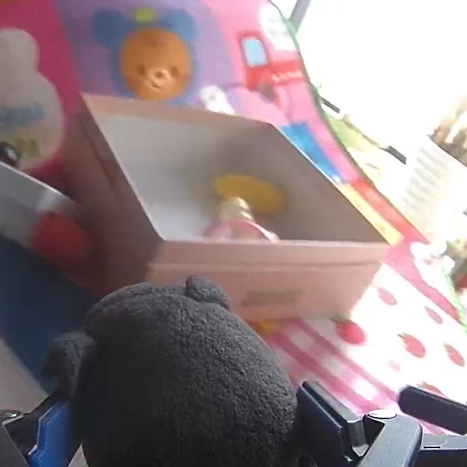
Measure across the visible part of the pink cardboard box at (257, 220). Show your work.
Real span ≈ 25.1 cm
Edge pixels: (67, 175), (385, 251)
Span in pixels = √((385 - 67)² + (251 - 175)²) = 327 px
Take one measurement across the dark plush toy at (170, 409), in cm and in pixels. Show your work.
Real span ≈ 5.8 cm
Edge pixels: (77, 430), (291, 384)
Span in pixels = √((291 - 77)² + (430 - 384)²) = 219 px
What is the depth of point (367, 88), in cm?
235.1
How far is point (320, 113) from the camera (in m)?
0.65
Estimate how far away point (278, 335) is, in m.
0.35
